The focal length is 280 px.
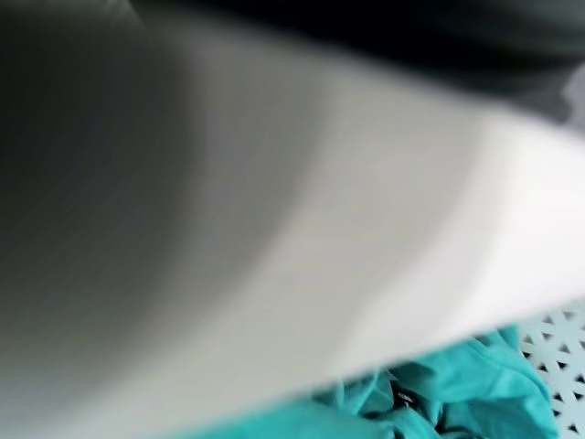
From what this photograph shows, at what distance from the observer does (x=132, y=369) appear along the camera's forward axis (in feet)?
0.22

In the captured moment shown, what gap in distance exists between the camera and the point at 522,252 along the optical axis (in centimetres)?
9.0

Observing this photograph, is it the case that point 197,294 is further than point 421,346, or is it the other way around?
point 421,346

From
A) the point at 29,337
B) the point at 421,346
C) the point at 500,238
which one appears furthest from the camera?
the point at 421,346

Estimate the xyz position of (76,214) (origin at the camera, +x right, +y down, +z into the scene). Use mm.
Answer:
(-57, -5, 73)

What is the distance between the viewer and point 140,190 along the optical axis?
7.6 cm

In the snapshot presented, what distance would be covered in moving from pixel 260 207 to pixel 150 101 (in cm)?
4.2

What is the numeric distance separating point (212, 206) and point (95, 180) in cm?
3.2

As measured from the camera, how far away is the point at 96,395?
7.0cm

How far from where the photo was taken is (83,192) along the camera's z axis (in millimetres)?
75

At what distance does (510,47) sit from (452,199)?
0.08m

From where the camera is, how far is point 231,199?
76mm

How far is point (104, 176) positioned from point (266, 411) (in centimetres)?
9.6

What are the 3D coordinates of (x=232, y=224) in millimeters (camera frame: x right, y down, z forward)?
(-18, -3, 76)

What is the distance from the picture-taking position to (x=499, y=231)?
0.280 ft

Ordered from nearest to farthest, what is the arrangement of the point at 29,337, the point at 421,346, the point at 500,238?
the point at 29,337 < the point at 500,238 < the point at 421,346

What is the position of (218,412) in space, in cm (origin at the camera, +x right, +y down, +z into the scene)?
(-2.0, 4.3, 7.0)

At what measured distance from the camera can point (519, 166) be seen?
79mm

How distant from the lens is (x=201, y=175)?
2.99 inches

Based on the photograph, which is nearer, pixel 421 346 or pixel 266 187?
pixel 266 187

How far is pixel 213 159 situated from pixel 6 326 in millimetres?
61

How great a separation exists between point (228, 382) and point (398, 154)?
7.2 cm
